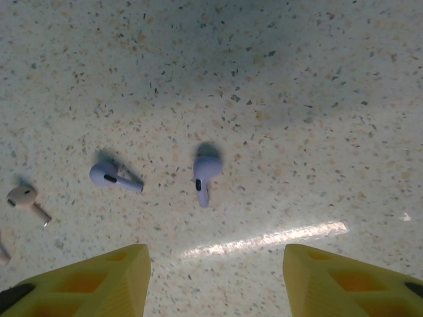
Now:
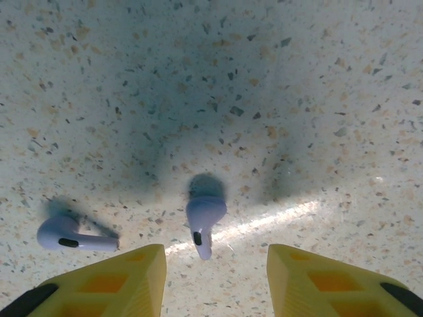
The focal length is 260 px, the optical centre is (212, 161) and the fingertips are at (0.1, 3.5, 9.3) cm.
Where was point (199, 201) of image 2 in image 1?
[203, 158]
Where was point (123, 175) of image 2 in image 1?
[153, 137]
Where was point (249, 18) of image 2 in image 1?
[248, 36]
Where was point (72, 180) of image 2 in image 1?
[118, 137]
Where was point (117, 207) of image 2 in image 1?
[146, 161]
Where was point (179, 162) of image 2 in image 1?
[192, 131]
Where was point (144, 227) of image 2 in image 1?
[162, 178]
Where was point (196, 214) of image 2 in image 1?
[199, 167]
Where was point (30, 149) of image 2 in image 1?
[95, 112]
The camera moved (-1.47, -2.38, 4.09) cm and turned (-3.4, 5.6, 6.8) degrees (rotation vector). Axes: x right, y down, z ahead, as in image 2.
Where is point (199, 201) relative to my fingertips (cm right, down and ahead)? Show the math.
Same point in image 1: (203, 158)
Lens distortion: small
Without the rotation = (203, 158) rotated by (3.4, -5.6, -6.8) degrees = (176, 145)
Shift in y = 145 - 201 = -56 px
Pixels from centre = 145 - 161 = -16 px
Depth = (focal length · move down - pixels from centre · move ahead) / shift = (260 · (-2.38) - (-16) · 4.09) / (-56) = (-618.8 - (-65.44)) / (-56) = -553.36 / (-56) = 9.9 cm
Right of the camera = (x - centre x) · depth / focal length = (199 - 212) · 9.9 / 260 = -0.5 cm
Down from the camera = (y - centre y) · depth / focal length = (201 - 161) · 9.9 / 260 = 1.5 cm
From the fingertips = (right, down, depth) - fingertips = (-0.5, 1.5, 9.9) - (0.1, 3.5, 9.3) = (-0.6, -2.0, 0.6) cm
Would closing now pinch that exact spot? maybe
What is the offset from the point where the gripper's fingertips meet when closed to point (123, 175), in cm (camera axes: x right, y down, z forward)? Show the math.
Same point in image 1: (153, 137)
Lens distortion: small
Without the rotation = (153, 137) rotated by (3.4, -5.6, -6.8) degrees = (122, 129)
Shift in y = 129 - 175 = -46 px
Pixels from centre = 129 - 161 = -32 px
Depth = (focal length · move down - pixels from centre · move ahead) / shift = (260 · (-2.38) - (-32) · 4.09) / (-46) = (-618.8 - (-130.88)) / (-46) = -487.92 / (-46) = 10.6 cm
Right of the camera = (x - centre x) · depth / focal length = (123 - 212) · 10.6 / 260 = -3.6 cm
Down from the camera = (y - centre y) · depth / focal length = (175 - 161) · 10.6 / 260 = 0.6 cm
From the fingertips = (right, down, depth) - fingertips = (-3.6, 0.6, 10.6) - (0.1, 3.5, 9.3) = (-3.7, -2.9, 1.3) cm
Would closing now pinch that exact spot? no
